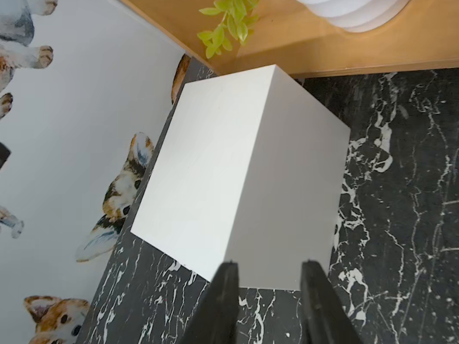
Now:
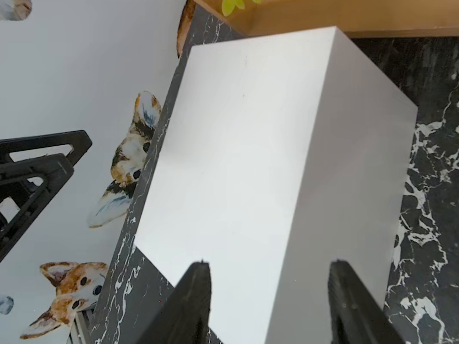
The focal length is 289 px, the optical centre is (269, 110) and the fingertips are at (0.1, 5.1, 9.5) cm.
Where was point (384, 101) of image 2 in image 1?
[318, 120]
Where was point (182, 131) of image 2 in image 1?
[174, 145]
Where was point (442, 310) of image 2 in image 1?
[366, 276]
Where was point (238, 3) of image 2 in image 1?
[216, 51]
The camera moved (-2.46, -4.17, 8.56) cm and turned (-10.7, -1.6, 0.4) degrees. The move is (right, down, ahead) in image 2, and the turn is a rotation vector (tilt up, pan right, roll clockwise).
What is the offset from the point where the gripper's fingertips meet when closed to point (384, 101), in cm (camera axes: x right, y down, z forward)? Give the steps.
Match in image 1: (318, 120)
Lens distortion: small
With the camera's turn undone = (318, 120) rotated by (10.7, 1.6, -0.4) degrees = (327, 65)
Shift in x = 327 - 384 = -57 px
Pixels from centre = 327 - 269 = 58 px
Depth = (focal length * move right - pixels from centre * move ahead) / shift = (289 * (-2.46) - 58 * 8.56) / (-57) = (-710.94 - 496.48) / (-57) = -1207.42 / (-57) = 21.2 cm
Right of the camera = (x - centre x) * depth / focal length = (384 - 269) * 21.2 / 289 = 8.4 cm
Down from the camera = (y - centre y) * depth / focal length = (101 - 110) * 21.2 / 289 = -0.7 cm
From the fingertips = (right, down, depth) - fingertips = (8.4, -0.7, 21.2) - (0.1, 5.1, 9.5) = (8.3, -5.8, 11.7) cm
Would the fingertips close on that exact spot? no
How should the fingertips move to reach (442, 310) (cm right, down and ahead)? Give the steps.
Match in image 1: (366, 276)
Lens distortion: small
With the camera's turn undone = (366, 276) rotated by (10.7, 1.6, -0.4) degrees = (368, 211)
Shift in y = 211 - 310 = -99 px
Pixels from centre = 211 - 110 = 101 px
Depth = (focal length * move down - pixels from centre * move ahead) / shift = (289 * (-4.17) - 101 * 8.56) / (-99) = (-1205.13 - 864.56) / (-99) = -2069.69 / (-99) = 20.9 cm
Right of the camera: about 12.5 cm
Down from the camera: about 13.5 cm
From the fingertips = (right, down, depth) - fingertips = (12.5, 13.5, 20.9) - (0.1, 5.1, 9.5) = (12.4, 8.4, 11.4) cm
Would the fingertips close on that exact spot? no
